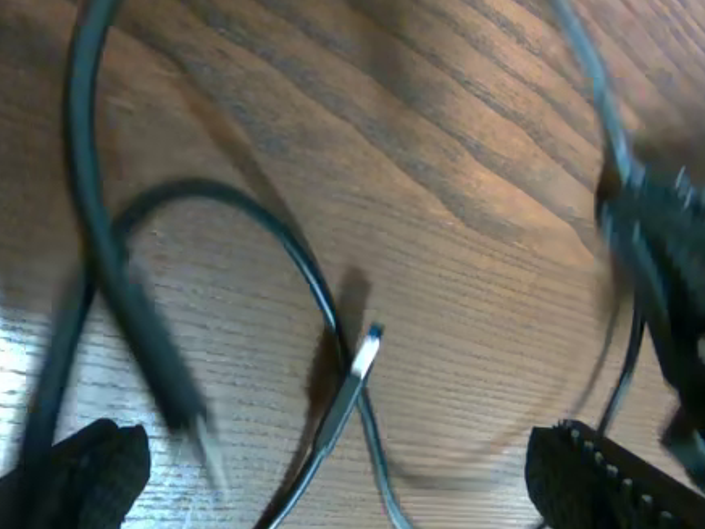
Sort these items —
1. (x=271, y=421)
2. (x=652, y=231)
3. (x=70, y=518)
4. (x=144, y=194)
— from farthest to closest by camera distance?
(x=652, y=231) → (x=271, y=421) → (x=144, y=194) → (x=70, y=518)

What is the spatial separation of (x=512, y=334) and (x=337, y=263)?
0.277ft

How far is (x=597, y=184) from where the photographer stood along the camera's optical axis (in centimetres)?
20.2

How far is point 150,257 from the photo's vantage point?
13.6cm

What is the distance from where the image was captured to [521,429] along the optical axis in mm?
225

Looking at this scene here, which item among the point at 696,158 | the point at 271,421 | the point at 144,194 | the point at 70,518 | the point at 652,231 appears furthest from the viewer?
the point at 696,158

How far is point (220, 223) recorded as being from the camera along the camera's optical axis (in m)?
0.14

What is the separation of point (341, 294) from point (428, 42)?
0.260ft

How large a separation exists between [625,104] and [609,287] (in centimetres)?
7.5

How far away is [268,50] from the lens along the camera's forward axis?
0.438ft

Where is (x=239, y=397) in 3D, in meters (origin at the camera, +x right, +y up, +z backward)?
(-0.035, -0.041, -0.160)

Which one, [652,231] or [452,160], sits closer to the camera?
[452,160]

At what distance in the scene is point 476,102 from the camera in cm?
16.6

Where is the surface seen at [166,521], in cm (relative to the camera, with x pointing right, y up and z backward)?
(-5.8, -8.1, -16.2)

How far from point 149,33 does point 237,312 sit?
7.6cm

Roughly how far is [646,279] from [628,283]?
3.1cm

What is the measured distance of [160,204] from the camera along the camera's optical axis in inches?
5.23

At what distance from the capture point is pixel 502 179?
7.10 inches

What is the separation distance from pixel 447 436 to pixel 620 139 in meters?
0.13

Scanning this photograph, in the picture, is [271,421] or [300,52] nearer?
[300,52]

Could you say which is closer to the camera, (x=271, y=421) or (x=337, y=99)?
(x=337, y=99)

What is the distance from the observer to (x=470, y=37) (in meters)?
0.16

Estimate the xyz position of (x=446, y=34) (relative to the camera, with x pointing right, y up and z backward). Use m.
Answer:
(0.027, 0.068, -0.155)
